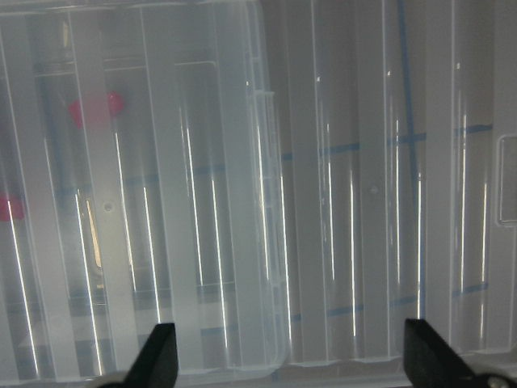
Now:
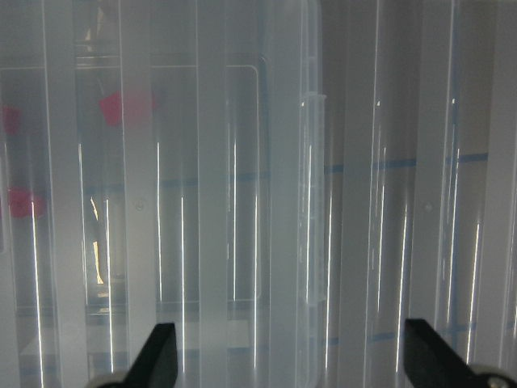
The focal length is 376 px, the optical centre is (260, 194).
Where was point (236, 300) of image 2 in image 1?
[204, 285]
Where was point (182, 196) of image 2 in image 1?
[145, 193]
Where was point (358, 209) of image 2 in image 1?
[308, 194]
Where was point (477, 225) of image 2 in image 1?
[420, 201]
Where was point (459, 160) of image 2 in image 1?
[399, 141]
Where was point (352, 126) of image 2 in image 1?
[297, 118]
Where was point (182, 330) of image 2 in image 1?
[158, 315]
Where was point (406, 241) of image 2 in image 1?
[356, 220]
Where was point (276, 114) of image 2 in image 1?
[226, 112]
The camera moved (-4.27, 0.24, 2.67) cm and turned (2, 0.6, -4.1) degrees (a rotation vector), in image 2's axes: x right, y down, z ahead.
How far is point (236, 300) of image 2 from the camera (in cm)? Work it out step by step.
Match in image 1: (204, 285)
Lens distortion: small
Without the rotation = (204, 285) rotated by (-2, -0.6, 4.1) degrees = (193, 295)
Disparity in x = 193 − 236 = -43 px
Pixels from centre = 193 − 260 = -67 px
Depth = (focal length × move right − pixels from centre × move ahead) ÷ disparity = (376 × (-4.27) − (-67) × 2.67) ÷ (-43) = (-1605.52 − (-178.89)) ÷ (-43) = -1426.63 ÷ (-43) = 33.2 cm
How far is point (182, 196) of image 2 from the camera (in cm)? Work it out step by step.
Match in image 1: (145, 193)
Lens distortion: small
Without the rotation = (145, 193) rotated by (-2, -0.6, 4.1) degrees = (141, 198)
Disparity in x = 141 − 182 = -41 px
Pixels from centre = 141 − 260 = -119 px
Depth = (focal length × move right − pixels from centre × move ahead) ÷ disparity = (376 × (-4.27) − (-119) × 2.67) ÷ (-41) = (-1605.52 − (-317.73)) ÷ (-41) = -1287.79 ÷ (-41) = 31.4 cm
